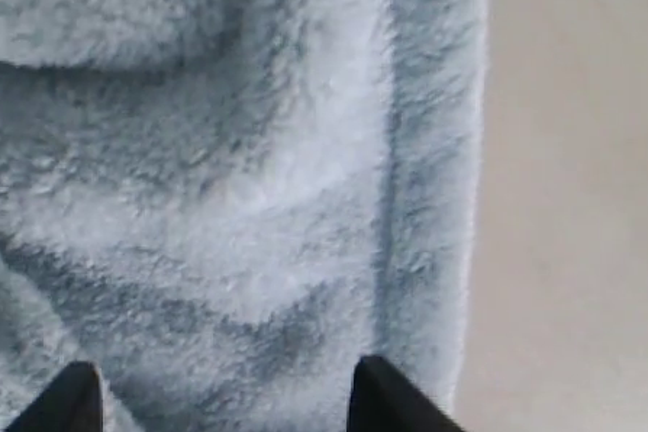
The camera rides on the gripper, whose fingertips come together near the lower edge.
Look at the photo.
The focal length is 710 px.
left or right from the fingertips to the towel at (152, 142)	Left
